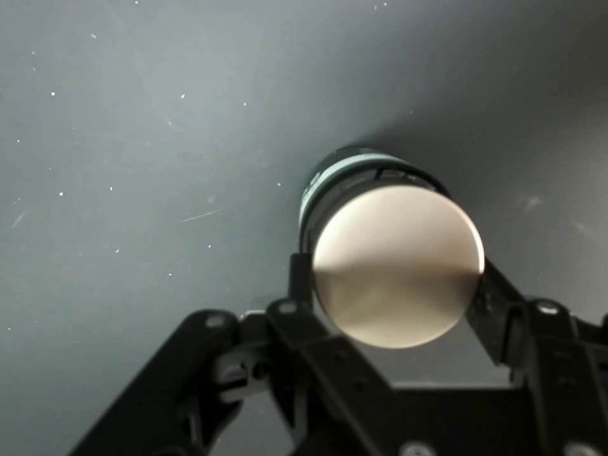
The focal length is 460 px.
[INFO] the bottle at (399, 253) distance from lens (cm): 14.7
[INFO] distance the spot at (228, 286) to the bottle at (399, 253) (cm): 15.8
[INFO] sensor-to-spot at (594, 337) distance (cm): 11.9
[INFO] distance camera to the spot at (42, 206) (cm): 27.4
[INFO] the spot at (561, 209) depth (from camera) (cm): 25.5
[INFO] the spot at (180, 128) distance to camera (cm): 25.5
[INFO] straight-line distance the spot at (42, 206) to the spot at (180, 128) (cm): 9.7
[INFO] depth of the spot at (56, 272) (cm): 28.7
